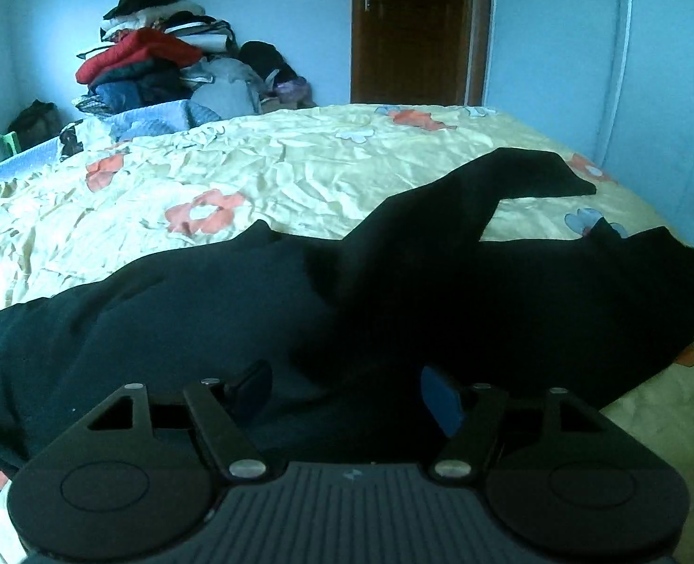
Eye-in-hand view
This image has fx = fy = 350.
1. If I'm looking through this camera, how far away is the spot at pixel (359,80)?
It's roughly 220.2 cm from the lens.
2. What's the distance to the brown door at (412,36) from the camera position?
Close to 202.9 cm.
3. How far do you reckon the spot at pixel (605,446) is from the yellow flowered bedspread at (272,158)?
Close to 47.4 cm.
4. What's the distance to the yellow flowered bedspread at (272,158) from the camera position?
I'd say 45.2 cm.
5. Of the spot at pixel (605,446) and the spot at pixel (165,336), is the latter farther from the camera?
Yes.
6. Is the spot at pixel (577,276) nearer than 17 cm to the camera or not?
No.
